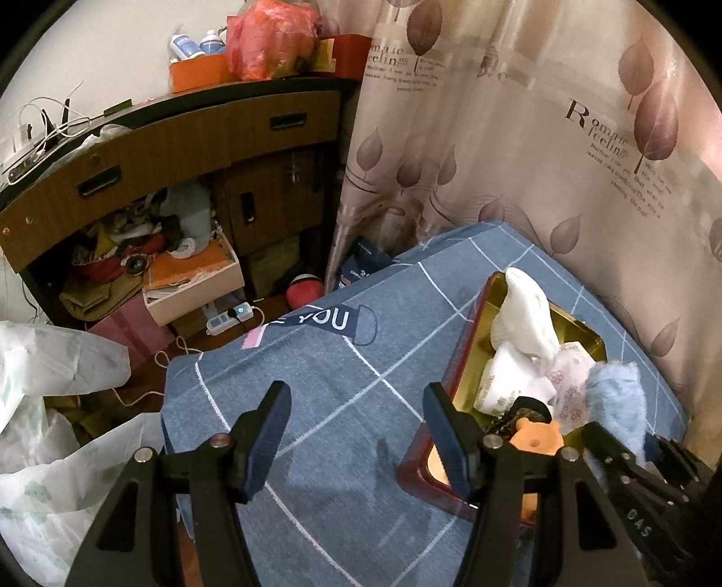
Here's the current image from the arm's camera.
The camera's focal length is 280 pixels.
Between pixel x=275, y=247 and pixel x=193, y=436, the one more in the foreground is pixel x=193, y=436.
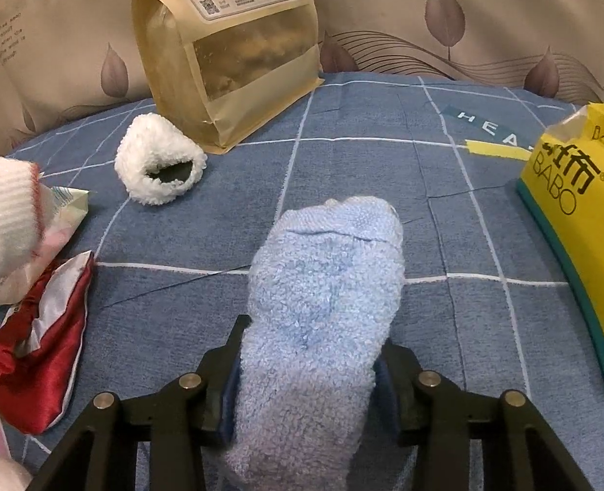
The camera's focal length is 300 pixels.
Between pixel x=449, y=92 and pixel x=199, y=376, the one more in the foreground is pixel x=199, y=376.
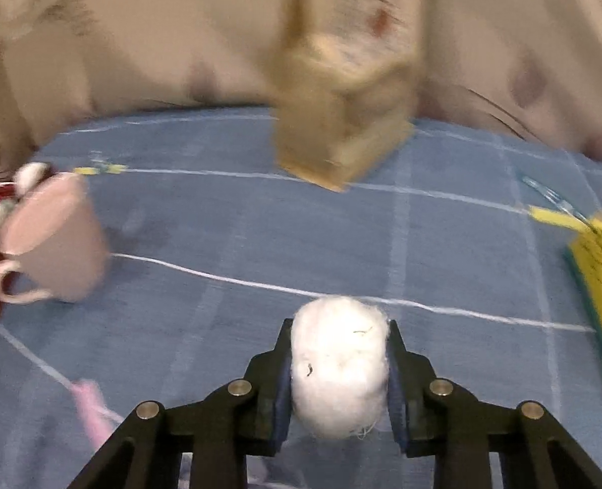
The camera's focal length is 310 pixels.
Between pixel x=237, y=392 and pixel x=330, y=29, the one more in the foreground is pixel x=237, y=392.
